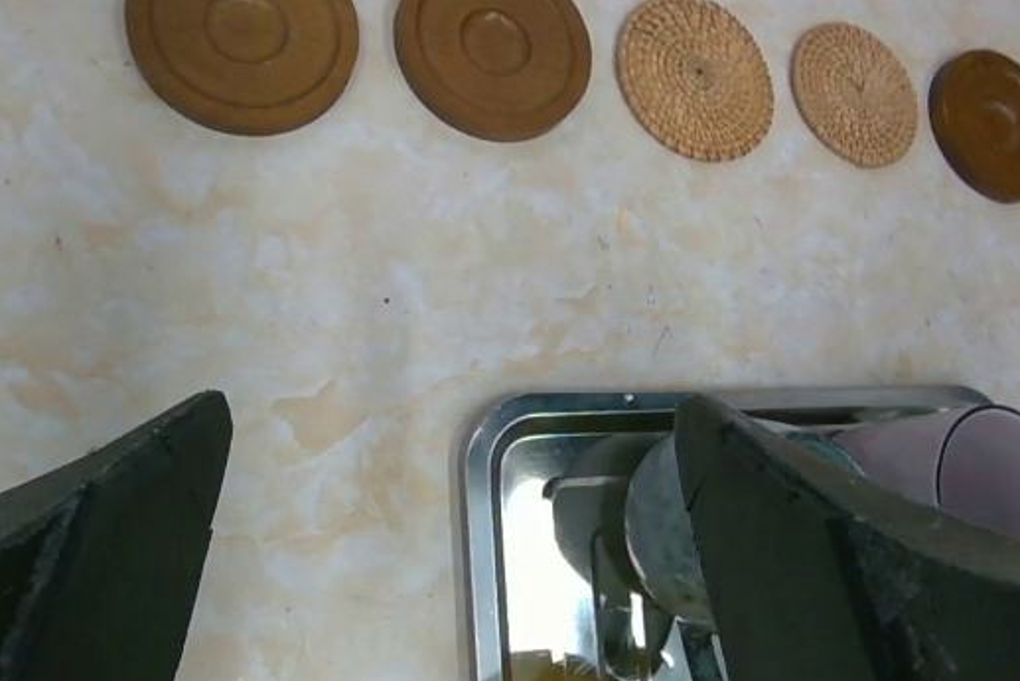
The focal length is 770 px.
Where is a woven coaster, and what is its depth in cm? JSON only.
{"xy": [695, 77], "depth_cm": 45.1}
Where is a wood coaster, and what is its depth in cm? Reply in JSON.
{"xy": [243, 28], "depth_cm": 37.0}
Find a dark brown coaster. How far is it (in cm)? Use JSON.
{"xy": [993, 117], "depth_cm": 52.1}
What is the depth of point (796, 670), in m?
0.10
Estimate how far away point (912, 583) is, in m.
0.07
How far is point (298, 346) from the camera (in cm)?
35.0
